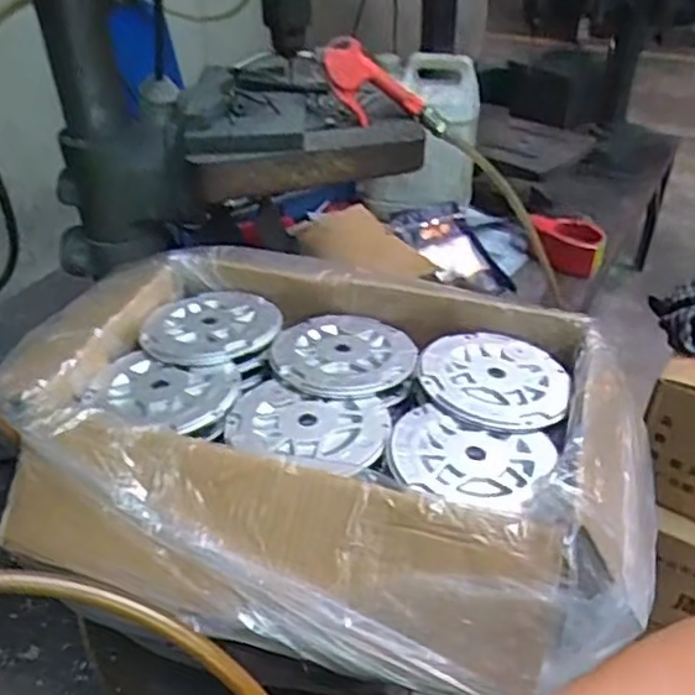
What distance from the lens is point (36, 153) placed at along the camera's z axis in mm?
1130

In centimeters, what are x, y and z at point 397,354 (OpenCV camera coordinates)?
(4.7, 0.6, 67.9)

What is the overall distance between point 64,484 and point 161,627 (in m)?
0.243

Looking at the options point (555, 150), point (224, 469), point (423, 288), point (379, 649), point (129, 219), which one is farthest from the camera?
point (555, 150)

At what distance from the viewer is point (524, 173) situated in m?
1.457

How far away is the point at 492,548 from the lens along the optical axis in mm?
487

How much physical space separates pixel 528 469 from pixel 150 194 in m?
0.539

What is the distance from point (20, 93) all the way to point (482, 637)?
37.99 inches

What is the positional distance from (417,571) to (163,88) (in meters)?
0.705

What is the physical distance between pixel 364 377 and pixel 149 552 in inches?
9.20

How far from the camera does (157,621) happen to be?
36.2 centimetres

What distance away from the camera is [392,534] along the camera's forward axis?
0.507 meters

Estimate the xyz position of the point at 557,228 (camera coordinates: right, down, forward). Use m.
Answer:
(0.320, -0.182, 1.105)

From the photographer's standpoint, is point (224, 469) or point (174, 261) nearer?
point (224, 469)

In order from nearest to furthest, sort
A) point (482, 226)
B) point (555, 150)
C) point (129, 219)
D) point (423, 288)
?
point (423, 288)
point (129, 219)
point (482, 226)
point (555, 150)

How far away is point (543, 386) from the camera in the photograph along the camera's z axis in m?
0.641

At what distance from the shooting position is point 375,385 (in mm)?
644

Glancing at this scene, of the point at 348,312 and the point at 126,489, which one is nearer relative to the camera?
the point at 126,489

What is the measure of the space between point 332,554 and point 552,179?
3.944ft

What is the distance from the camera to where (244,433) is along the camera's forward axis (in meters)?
0.603

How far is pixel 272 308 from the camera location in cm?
74.8

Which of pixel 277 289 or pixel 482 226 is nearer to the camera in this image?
pixel 277 289

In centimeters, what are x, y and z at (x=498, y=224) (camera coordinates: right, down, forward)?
(25.2, -20.5, 120.4)
